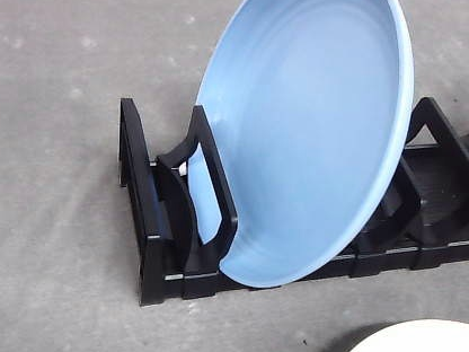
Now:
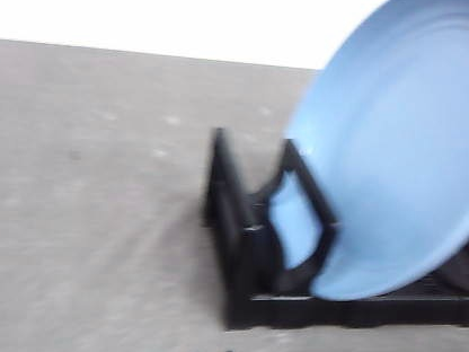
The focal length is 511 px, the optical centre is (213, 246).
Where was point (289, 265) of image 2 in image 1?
[200, 238]
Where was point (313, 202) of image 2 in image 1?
[216, 188]
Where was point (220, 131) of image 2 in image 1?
[126, 101]
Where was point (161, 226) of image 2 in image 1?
[78, 190]
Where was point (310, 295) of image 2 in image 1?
[217, 271]
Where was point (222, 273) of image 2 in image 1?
[138, 246]
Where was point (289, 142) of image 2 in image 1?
[196, 110]
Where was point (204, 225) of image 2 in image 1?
[122, 185]
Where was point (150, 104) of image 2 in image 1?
[61, 19]
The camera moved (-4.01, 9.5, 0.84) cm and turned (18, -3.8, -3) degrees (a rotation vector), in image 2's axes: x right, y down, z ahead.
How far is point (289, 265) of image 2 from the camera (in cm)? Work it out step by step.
Match in image 1: (200, 238)
Lens distortion: small
Corrected for the turn = (200, 238) rotated by (-18, 3.8, 3) degrees = (230, 403)
Disparity in y = 403 - 265 = 138 px
Pixels from centre = 403 - 246 = 157 px
Depth = (focal length * move down - pixels from centre * move ahead) / disparity = (511 * 9.5 - 157 * 0.84) / 138 = (4854.5 - 131.88) / 138 = 4722.62 / 138 = 34.2 cm
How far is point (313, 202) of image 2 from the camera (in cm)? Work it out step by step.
Match in image 1: (216, 188)
Lens distortion: small
Corrected for the turn = (216, 188) rotated by (-18, 3.8, 3) degrees = (249, 351)
Disparity in y = 351 - 202 = 149 px
Pixels from centre = 351 - 246 = 105 px
Depth = (focal length * move down - pixels from centre * move ahead) / disparity = (511 * 9.5 - 105 * 0.84) / 149 = (4854.5 - 88.2) / 149 = 4766.3 / 149 = 32.0 cm
